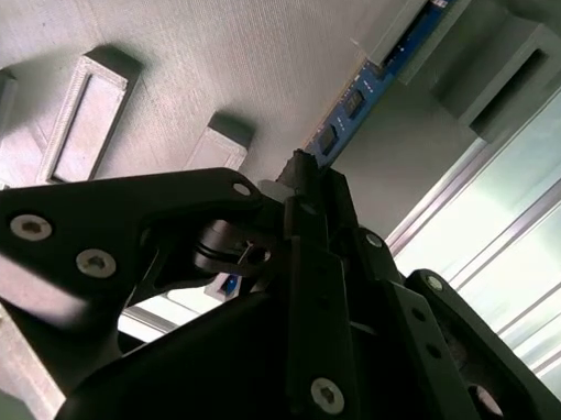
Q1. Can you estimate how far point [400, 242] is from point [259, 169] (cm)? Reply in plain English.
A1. Around 7.4 cm.

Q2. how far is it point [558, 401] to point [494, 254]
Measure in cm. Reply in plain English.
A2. Around 12.0 cm.

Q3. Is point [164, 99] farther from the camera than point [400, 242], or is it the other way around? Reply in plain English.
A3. point [400, 242]

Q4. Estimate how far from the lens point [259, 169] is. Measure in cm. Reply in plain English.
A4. That's 17.6 cm.

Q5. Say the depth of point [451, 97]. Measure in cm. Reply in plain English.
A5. I'd estimate 15.0 cm.

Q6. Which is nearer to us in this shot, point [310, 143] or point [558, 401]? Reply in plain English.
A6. Point [558, 401], by the look of it.

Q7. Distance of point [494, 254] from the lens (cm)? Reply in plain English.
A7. The depth is 20.1 cm.

